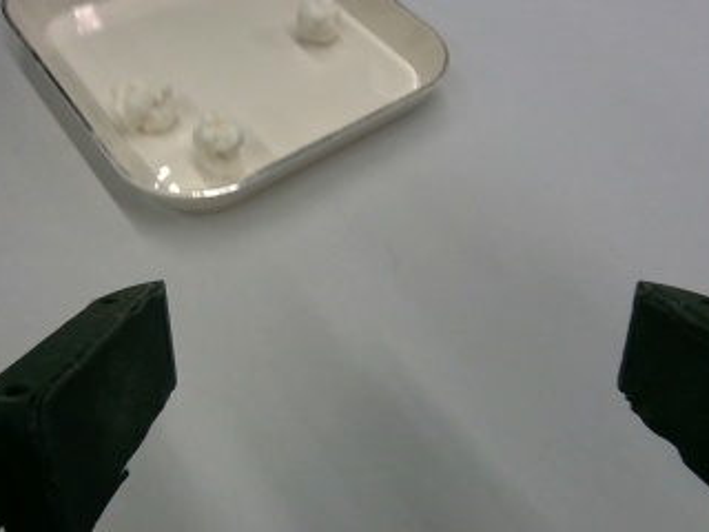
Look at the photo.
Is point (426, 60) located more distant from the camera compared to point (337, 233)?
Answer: Yes
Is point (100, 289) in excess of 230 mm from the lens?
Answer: No
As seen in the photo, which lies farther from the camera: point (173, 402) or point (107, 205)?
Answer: Looks like point (107, 205).
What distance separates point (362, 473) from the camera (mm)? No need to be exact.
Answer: 136 mm from the camera.
